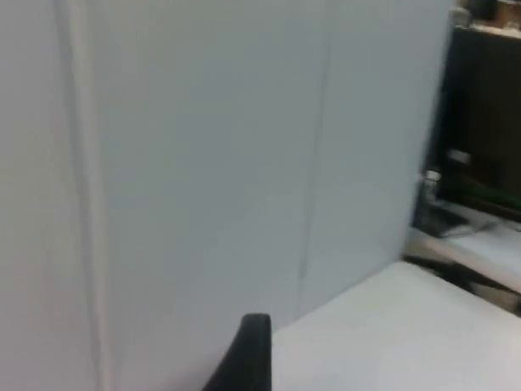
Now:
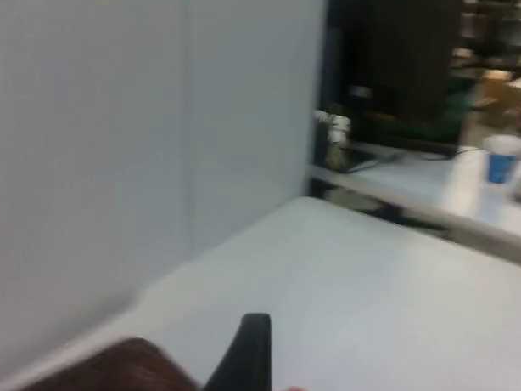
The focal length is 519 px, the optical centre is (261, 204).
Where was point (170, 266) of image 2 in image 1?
[275, 327]
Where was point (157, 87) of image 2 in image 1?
[297, 166]
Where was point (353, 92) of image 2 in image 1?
[452, 155]
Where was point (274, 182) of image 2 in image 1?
[375, 248]
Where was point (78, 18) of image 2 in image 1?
[248, 111]
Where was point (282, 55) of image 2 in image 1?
[404, 131]
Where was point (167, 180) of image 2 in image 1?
[288, 249]
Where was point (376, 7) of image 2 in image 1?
[490, 79]
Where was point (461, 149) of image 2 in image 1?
out of view
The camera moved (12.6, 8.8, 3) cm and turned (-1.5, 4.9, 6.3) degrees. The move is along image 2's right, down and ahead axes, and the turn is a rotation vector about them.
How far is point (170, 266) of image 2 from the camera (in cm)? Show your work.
Match in image 1: (275, 327)
Lens distortion: small
Without the rotation = (275, 327) rotated by (1.5, -4.9, -6.3) degrees = (243, 313)
Shift in x = 243 − 170 = 73 px
Pixels from centre = 243 − 261 = -18 px
Depth = (focal length × move right − pixels from centre × move ahead) / shift = (519 × 12.6 − (-18) × 3) / 73 = (6539.4 − (-54)) / 73 = 6593.4 / 73 = 90.3 cm
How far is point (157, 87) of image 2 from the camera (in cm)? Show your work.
Match in image 1: (297, 166)
Lens distortion: small
Without the rotation = (297, 166) rotated by (1.5, -4.9, -6.3) degrees = (248, 151)
Shift in x = 248 − 157 = 91 px
Pixels from centre = 248 − 261 = -13 px
Depth = (focal length × move right − pixels from centre × move ahead) / shift = (519 × 12.6 − (-13) × 3) / 91 = (6539.4 − (-39)) / 91 = 6578.4 / 91 = 72.3 cm
